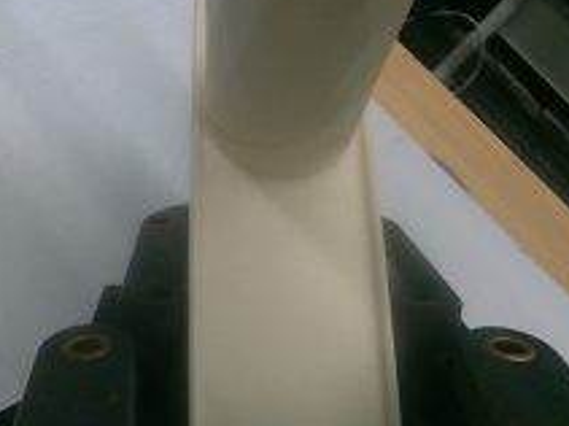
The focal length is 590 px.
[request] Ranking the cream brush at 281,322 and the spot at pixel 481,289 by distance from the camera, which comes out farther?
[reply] The spot at pixel 481,289
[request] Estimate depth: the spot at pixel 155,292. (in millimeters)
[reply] Roughly 82 mm
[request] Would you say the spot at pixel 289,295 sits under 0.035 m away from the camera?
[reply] No
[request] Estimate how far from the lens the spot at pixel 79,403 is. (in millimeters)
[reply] Roughly 60 mm
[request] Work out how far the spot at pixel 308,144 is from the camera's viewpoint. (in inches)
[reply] Roughly 3.5 in
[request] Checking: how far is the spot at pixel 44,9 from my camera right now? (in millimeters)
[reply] Roughly 228 mm
